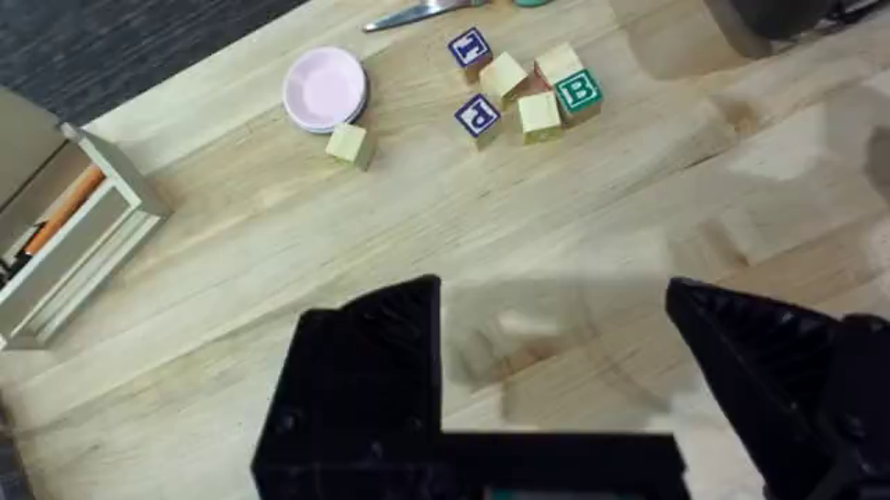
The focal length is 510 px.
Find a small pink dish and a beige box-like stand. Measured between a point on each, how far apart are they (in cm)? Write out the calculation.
Small pink dish: at (326, 88), depth: about 47.8 cm
Beige box-like stand: at (47, 152), depth: about 47.5 cm
Offset across the image: about 26.7 cm
Depth offset = 47.8 - 47.5 = 0.3 cm
Total distance = sqrt(offset across the image^2 + depth offset^2) = sqrt(26.7^2 + 0.3^2) = 26.7 cm
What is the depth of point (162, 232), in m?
0.495
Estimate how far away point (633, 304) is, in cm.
40.1
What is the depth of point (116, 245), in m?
0.489
